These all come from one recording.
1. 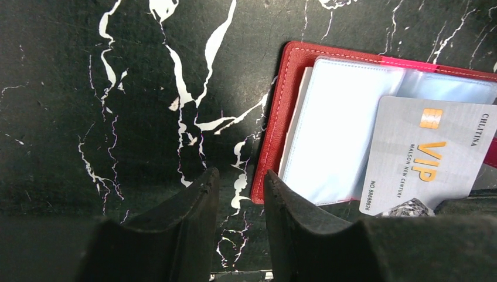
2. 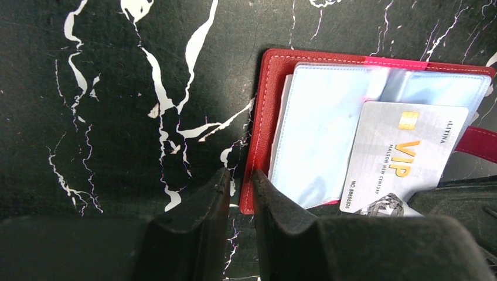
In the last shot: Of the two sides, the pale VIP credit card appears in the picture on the right.
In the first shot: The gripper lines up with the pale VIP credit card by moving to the right.
